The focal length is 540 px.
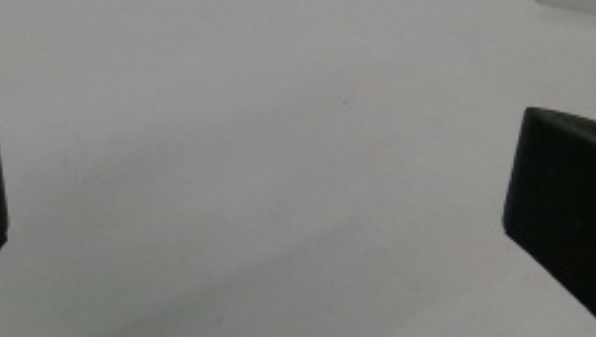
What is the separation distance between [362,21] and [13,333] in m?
0.176

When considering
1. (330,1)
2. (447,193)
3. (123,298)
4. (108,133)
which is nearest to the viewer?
(123,298)

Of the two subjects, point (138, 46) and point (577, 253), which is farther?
point (138, 46)

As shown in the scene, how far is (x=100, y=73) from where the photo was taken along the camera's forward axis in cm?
18.5

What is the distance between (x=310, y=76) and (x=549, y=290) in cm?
11.0

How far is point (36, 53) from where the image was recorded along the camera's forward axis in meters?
0.181

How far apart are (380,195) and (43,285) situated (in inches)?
4.47

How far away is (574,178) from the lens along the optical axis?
91mm

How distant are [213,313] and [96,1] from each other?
126 millimetres

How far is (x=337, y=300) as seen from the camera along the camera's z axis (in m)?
0.174

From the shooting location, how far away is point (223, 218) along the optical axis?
0.572 feet

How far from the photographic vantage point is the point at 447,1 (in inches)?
9.99

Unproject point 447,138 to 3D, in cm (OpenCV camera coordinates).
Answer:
(5.6, -1.2, 21.6)

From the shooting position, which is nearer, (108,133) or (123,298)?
(123,298)

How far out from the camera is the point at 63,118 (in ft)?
0.567

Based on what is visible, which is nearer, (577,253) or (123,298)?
(577,253)

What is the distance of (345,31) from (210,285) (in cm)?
12.1

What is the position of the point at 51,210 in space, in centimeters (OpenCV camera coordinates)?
(-7.6, 1.3, 15.9)

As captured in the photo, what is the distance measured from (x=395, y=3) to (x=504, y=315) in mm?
134

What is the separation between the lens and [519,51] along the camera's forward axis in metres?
0.251

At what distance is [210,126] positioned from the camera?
188mm

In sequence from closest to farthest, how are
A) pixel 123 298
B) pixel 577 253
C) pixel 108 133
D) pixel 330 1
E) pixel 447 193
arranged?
1. pixel 577 253
2. pixel 123 298
3. pixel 108 133
4. pixel 447 193
5. pixel 330 1

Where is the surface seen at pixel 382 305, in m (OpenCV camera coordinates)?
(0.025, 0.042, 0.178)
